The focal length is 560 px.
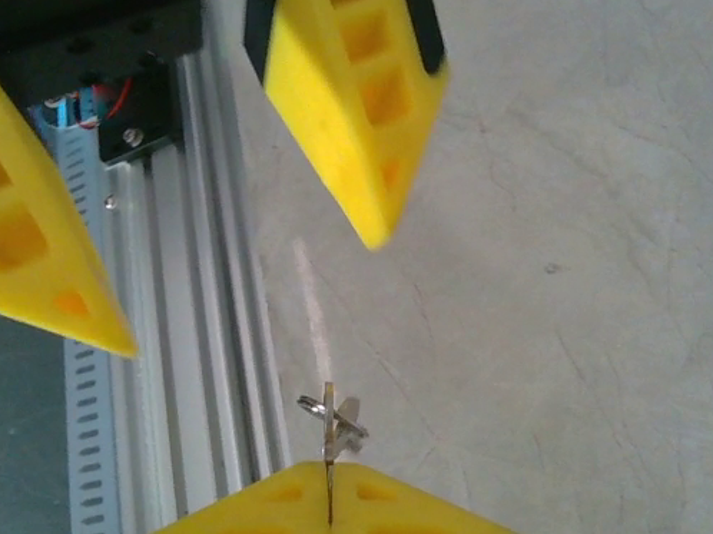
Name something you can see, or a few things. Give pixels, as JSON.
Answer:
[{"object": "key", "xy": [331, 427]}]

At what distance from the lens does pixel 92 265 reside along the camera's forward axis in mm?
99

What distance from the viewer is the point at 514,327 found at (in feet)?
0.96

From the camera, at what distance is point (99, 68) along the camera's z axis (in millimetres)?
140

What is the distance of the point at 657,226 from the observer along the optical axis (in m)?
0.28

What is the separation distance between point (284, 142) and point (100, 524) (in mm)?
275

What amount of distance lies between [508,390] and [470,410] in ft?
0.07

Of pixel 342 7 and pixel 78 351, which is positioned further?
pixel 78 351

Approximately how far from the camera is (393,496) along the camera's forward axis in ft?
0.25

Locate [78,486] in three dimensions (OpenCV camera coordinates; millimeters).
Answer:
(-186, 147, 359)

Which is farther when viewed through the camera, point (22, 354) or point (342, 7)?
point (22, 354)

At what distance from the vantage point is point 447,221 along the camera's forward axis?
0.32m

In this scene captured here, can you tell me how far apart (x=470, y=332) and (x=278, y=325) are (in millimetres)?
114

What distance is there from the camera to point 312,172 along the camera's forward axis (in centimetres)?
35.7

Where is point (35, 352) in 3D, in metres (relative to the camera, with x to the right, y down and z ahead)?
(-0.239, 0.064, 0.400)

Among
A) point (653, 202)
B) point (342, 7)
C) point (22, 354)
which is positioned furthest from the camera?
point (22, 354)

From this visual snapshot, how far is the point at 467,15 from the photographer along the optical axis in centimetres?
34.8

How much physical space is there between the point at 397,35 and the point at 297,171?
0.25 meters
